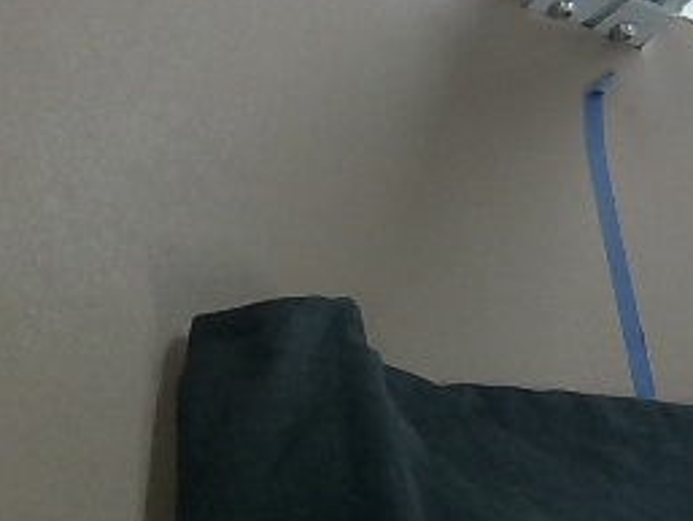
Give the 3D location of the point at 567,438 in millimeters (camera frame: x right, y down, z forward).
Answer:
(69, 57, 409)

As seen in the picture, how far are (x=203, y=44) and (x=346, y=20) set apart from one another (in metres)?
0.06

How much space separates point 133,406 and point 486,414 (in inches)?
4.64

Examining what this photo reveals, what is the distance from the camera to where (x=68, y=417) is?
31.4 centimetres

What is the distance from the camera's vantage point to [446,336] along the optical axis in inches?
15.95

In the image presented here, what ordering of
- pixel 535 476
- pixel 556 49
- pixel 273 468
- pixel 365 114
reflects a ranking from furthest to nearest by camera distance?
pixel 556 49 > pixel 365 114 > pixel 535 476 > pixel 273 468

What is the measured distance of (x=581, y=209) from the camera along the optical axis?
471 millimetres

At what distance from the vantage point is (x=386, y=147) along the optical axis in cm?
42.6

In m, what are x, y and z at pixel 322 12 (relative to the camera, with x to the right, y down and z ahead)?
(-0.009, -0.085, 0.436)

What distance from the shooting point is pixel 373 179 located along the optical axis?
0.42 meters

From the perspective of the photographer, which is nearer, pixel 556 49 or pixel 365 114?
pixel 365 114

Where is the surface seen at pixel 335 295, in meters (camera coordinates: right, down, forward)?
(-0.003, 0.011, 0.388)

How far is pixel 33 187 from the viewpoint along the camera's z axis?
0.34 meters

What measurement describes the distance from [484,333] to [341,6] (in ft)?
0.41

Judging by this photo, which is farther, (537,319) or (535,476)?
(537,319)

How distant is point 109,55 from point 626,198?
0.698ft

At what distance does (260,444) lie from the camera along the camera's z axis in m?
0.32

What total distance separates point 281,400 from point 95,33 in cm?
12.8

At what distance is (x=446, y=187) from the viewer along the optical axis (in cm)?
43.4

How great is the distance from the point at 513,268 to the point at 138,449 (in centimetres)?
16.4

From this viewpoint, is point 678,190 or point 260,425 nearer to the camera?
point 260,425

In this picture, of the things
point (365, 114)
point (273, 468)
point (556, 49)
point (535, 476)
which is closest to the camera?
point (273, 468)

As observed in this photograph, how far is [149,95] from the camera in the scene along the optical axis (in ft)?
1.24
